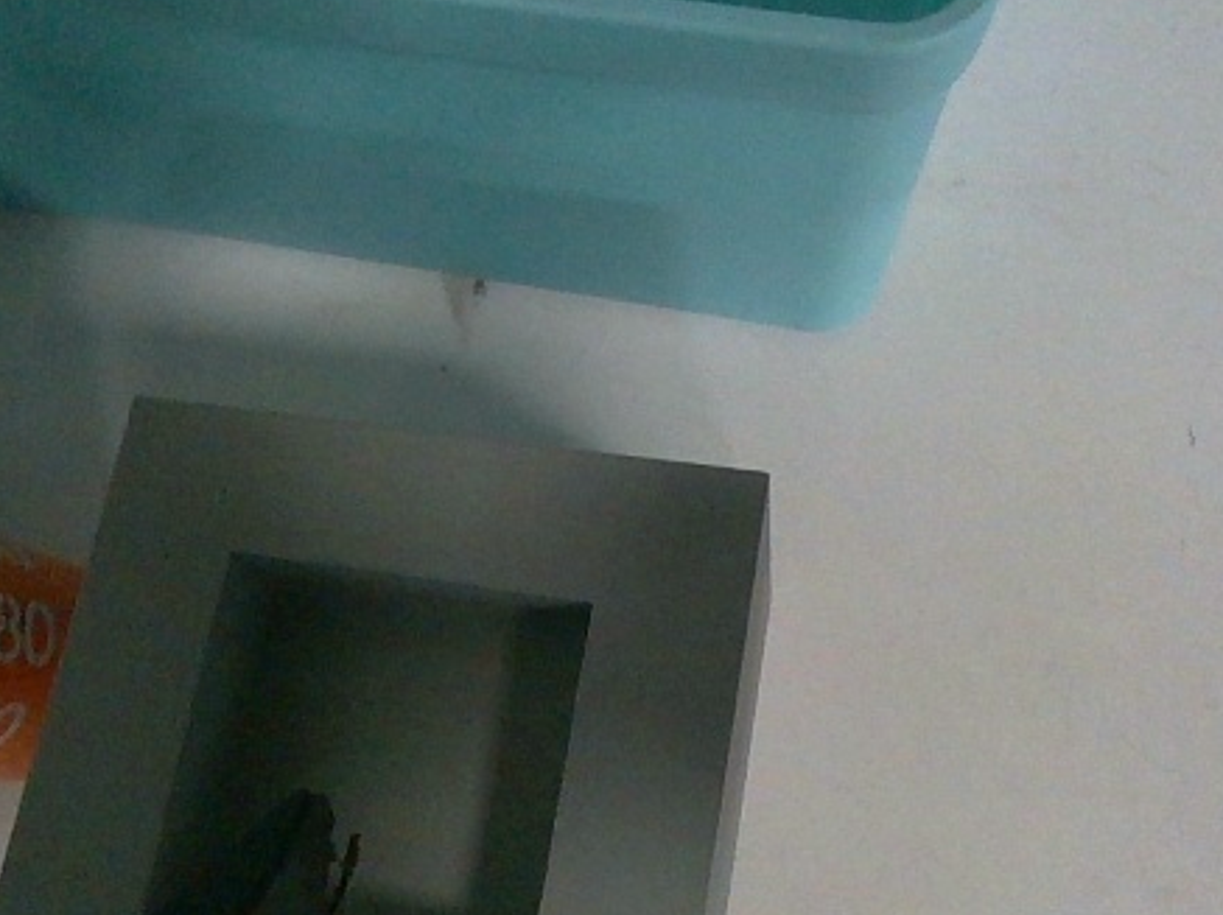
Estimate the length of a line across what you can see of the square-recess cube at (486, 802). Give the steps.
Real size ~ 9.5 cm
Edges: (53, 706), (728, 856)
Size in the image = sqrt((728 - 53)**2 + (856 - 706)**2) = 691 px
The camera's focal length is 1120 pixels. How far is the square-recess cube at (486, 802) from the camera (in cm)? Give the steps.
Depth = focal length * real size / size in the image = 1120 * 9.5 / 691 = 15.4 cm
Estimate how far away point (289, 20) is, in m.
0.158
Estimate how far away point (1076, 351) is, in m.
0.231
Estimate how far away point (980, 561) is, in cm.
22.2
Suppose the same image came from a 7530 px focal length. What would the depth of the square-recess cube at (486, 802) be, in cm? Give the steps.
Depth = focal length * real size / size in the image = 7530 * 9.5 / 691 = 103.5 cm
